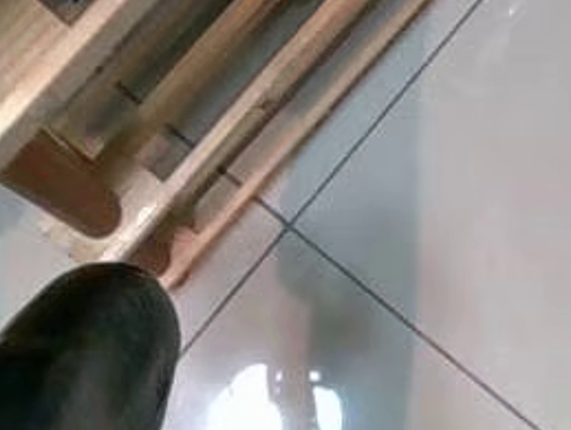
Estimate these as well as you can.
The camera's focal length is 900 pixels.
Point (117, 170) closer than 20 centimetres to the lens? Nope.
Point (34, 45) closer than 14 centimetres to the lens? Nope.
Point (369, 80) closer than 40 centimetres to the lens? Nope.
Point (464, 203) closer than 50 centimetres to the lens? Nope.
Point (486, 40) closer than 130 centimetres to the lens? Yep.
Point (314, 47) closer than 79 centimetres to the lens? Yep.
